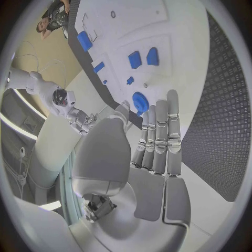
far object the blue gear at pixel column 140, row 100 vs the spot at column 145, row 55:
blue gear at pixel column 140, row 100
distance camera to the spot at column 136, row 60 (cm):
10.3
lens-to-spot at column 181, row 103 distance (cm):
11.2
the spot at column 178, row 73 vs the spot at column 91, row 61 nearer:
spot at column 178, row 73
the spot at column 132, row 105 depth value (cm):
27.6
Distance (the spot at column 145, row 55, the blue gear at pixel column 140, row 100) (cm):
10.1
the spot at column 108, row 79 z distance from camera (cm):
25.4
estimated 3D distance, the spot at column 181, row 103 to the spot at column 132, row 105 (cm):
18.7
